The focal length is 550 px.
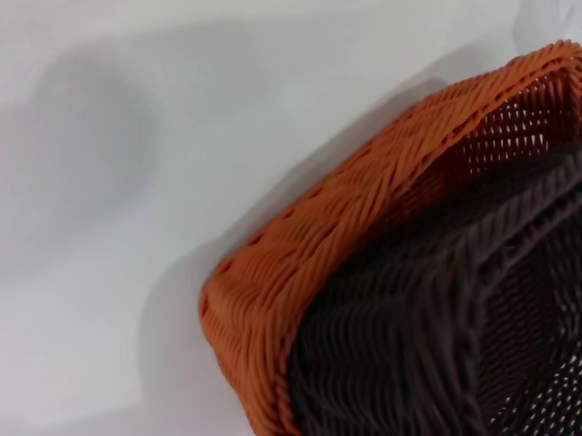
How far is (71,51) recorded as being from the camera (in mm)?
212

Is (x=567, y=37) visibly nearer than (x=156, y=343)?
No

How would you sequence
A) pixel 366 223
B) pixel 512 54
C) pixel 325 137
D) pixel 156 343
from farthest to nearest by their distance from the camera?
pixel 512 54, pixel 325 137, pixel 156 343, pixel 366 223

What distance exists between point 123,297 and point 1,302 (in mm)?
51

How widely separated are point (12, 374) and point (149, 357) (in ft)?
0.205

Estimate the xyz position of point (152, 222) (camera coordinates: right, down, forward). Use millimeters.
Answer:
(-66, 2, 253)

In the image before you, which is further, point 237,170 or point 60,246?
point 237,170

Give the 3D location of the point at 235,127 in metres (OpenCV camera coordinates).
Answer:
(-0.031, -0.045, 0.272)

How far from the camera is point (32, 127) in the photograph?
208 mm

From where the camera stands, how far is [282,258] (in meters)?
0.243

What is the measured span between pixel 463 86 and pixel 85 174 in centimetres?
19.8

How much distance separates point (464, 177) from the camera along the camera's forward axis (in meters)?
0.374

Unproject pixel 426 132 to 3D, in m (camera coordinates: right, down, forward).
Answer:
(0.060, -0.041, 0.257)

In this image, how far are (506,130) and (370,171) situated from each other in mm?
143

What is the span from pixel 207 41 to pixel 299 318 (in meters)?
0.133

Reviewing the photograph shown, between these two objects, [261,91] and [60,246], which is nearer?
[60,246]

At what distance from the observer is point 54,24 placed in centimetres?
20.5

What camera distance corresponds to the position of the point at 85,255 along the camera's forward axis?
23.5 cm

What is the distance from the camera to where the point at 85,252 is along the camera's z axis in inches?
9.22

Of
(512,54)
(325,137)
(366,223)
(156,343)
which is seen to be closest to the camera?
(366,223)

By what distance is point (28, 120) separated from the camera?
0.679ft

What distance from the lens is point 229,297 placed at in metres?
0.244

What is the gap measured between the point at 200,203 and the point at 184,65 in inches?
2.56
